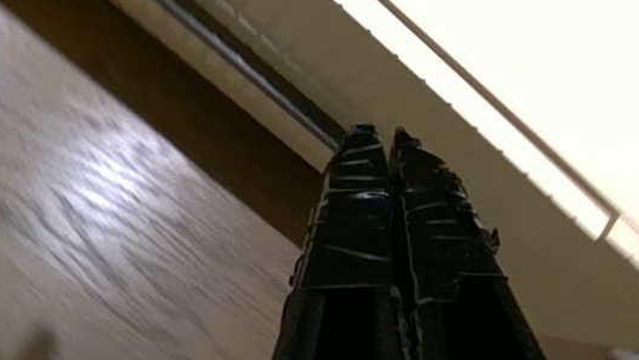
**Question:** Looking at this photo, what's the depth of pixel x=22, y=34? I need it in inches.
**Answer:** Looks like 30.8 inches.

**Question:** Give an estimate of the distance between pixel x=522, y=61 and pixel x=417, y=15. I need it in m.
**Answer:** Around 0.068 metres, point to point.

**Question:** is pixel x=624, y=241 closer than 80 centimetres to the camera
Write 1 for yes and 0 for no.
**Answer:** 1

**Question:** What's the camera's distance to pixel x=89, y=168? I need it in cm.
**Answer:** Estimated at 79.2 centimetres.

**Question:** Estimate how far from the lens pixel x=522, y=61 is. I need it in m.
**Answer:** It's roughly 0.443 metres from the lens.

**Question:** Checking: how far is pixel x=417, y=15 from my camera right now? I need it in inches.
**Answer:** 16.8 inches.

